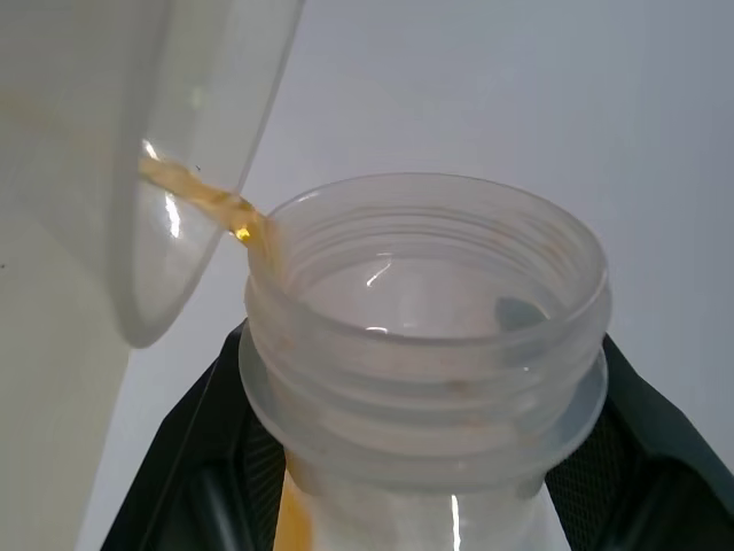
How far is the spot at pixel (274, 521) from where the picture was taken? About 3.1 inches.
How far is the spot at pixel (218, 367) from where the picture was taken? About 2.7 inches.
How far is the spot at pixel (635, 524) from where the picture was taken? About 2.5 inches.
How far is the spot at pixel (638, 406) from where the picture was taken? About 2.5 inches.
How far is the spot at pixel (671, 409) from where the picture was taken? About 2.6 inches.
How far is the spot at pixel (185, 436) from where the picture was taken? About 2.5 inches.
